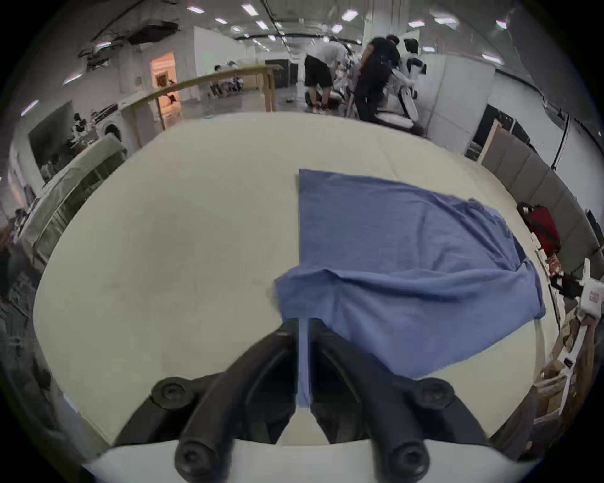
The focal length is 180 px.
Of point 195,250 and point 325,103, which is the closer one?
point 195,250

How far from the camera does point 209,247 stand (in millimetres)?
210

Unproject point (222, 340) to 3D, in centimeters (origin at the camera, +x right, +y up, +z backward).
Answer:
(-7.6, -9.4, -14.4)

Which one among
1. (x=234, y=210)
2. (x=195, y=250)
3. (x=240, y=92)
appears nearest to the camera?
(x=195, y=250)

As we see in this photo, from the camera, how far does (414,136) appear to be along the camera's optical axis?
0.70 m

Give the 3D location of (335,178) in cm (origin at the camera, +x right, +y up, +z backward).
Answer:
(6.3, 12.2, -32.3)

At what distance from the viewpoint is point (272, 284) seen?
0.607 ft

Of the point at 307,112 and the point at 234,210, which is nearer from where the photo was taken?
the point at 234,210

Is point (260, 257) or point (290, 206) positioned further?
point (290, 206)

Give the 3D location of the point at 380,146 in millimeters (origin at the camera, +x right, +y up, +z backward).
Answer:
(252, 308, -488)

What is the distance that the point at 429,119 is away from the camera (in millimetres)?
2119

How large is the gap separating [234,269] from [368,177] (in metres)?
0.29

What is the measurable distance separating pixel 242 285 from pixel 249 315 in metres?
0.03

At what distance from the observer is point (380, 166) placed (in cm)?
38.4

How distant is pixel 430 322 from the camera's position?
0.498 ft

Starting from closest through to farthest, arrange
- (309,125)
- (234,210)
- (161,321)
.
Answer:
(161,321) < (234,210) < (309,125)

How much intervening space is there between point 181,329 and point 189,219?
166mm

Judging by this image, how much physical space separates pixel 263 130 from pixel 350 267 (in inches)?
20.80

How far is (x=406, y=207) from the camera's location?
29.0 centimetres

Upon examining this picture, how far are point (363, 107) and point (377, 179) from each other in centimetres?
231.0

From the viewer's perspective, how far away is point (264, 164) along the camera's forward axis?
349 millimetres

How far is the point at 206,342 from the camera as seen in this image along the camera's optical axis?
140 millimetres

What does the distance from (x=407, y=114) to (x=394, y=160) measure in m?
2.27
